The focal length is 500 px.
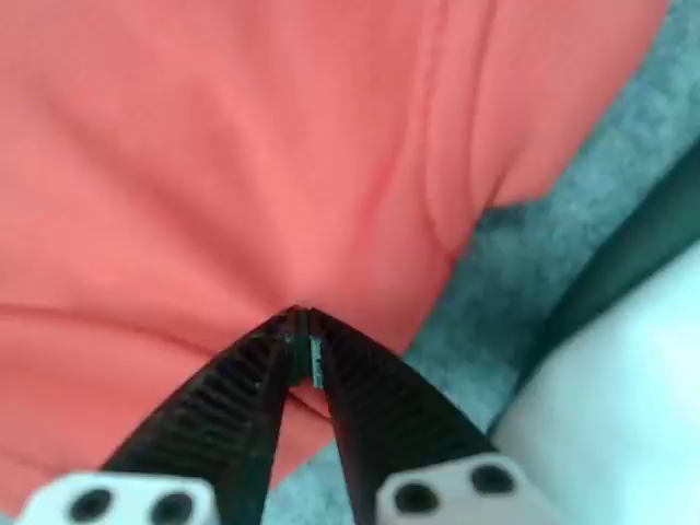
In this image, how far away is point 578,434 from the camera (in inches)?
3.33

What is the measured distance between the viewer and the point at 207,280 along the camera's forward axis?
0.123m

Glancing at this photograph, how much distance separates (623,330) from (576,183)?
36 mm

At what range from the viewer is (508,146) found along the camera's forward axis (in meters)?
0.104

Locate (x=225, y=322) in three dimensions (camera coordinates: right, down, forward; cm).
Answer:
(-3.0, 1.7, 12.7)

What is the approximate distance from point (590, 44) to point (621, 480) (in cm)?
7.7

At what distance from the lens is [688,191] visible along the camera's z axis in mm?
99

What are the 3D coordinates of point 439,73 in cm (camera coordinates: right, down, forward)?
(1.9, -3.6, 10.0)

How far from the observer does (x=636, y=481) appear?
7.9 cm

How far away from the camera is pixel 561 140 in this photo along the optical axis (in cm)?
10.2

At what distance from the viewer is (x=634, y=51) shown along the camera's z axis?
9.5 centimetres

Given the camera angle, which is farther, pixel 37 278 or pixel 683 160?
pixel 37 278

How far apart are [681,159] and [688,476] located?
62 millimetres

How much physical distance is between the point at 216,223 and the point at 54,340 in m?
0.056

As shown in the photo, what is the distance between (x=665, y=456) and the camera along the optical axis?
79 millimetres

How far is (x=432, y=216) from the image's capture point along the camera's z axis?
111 mm

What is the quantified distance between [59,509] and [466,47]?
0.338ft

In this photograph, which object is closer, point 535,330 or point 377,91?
point 377,91

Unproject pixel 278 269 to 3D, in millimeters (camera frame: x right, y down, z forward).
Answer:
(-16, 3, 123)

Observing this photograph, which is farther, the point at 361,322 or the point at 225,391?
the point at 361,322
